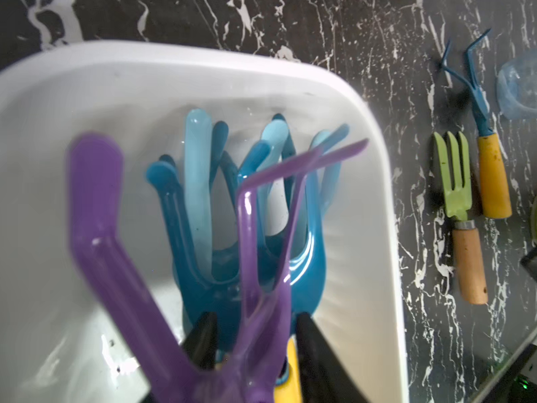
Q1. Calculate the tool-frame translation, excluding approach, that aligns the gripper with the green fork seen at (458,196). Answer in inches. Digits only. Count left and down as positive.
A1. [-8.9, 1.0]

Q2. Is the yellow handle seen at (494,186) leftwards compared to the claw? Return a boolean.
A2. false

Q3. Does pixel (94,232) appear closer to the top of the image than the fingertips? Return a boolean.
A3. true

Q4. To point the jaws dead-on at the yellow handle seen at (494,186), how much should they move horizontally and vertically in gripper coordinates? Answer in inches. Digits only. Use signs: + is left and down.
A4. [-11.2, 1.0]

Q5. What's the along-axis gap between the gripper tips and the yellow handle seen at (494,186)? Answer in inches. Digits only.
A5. 7.2

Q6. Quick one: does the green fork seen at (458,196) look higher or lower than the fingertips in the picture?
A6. higher

